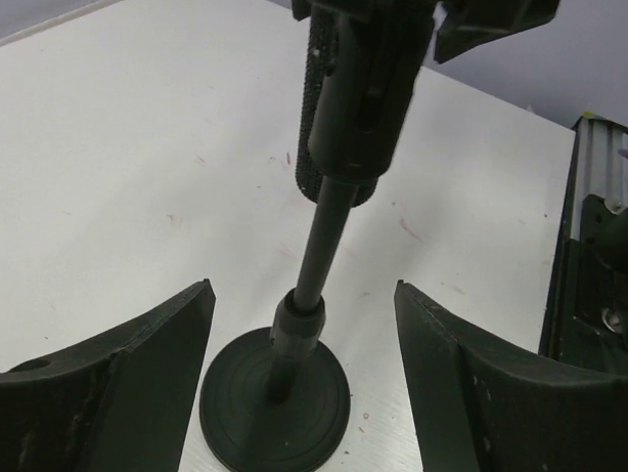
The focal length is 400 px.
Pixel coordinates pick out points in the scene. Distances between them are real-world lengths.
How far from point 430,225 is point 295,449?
0.264 metres

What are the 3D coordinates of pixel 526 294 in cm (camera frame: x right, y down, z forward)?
(21.2, 5.8, 39.3)

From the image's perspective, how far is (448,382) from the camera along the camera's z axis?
89 mm

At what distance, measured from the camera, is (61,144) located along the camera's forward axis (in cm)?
42.0

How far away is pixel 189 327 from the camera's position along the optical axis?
12.4 cm

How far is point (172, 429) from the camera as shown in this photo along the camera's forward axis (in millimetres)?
110

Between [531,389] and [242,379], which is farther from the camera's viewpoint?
[242,379]

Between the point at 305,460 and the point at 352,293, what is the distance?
0.475 feet

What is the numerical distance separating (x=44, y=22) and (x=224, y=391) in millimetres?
575

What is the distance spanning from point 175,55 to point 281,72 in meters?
0.147

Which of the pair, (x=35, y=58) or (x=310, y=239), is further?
(x=35, y=58)

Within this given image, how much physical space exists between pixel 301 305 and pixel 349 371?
0.553 feet

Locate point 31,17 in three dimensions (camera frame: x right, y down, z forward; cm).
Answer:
(-38.2, -29.4, 54.9)

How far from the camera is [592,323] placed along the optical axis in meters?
0.376

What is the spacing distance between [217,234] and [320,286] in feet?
0.787

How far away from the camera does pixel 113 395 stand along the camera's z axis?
79mm

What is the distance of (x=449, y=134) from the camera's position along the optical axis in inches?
21.30

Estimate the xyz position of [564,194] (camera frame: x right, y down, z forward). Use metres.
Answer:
(0.319, -0.054, 0.502)

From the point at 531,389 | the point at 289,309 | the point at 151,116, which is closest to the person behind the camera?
the point at 531,389

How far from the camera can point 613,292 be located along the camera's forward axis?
15.77 inches

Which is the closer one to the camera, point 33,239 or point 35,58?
point 33,239

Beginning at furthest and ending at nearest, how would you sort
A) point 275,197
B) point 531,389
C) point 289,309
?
point 275,197 → point 289,309 → point 531,389

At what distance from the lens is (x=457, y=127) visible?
55.5 cm
